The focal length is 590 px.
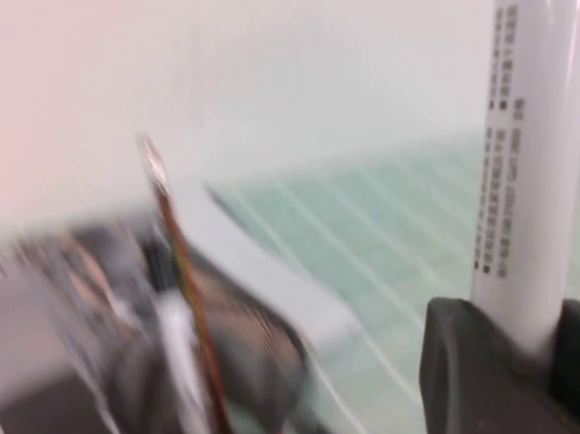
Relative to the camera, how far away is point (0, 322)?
41.7 centimetres

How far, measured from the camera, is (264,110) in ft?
1.82

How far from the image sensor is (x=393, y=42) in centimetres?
60.4

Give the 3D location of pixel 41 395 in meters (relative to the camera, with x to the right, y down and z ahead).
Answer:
(-0.151, 0.109, 0.364)

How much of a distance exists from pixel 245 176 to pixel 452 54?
27.1 cm

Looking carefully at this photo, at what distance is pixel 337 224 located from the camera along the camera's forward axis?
603 millimetres

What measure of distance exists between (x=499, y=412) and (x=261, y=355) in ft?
0.73

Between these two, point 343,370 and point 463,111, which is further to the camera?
point 463,111

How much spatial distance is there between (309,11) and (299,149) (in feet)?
0.44

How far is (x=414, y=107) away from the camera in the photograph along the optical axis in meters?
0.67

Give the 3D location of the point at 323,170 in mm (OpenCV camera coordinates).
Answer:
(37, -51, 656)

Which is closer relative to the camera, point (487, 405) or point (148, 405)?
point (487, 405)

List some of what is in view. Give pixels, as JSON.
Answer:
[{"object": "white barrel", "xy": [524, 152]}]

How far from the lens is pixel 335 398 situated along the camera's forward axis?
0.40 metres

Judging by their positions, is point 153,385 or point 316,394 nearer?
point 153,385

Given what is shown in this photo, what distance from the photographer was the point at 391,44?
603 millimetres

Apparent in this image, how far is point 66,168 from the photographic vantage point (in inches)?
18.87

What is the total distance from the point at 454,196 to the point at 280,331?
1.431ft
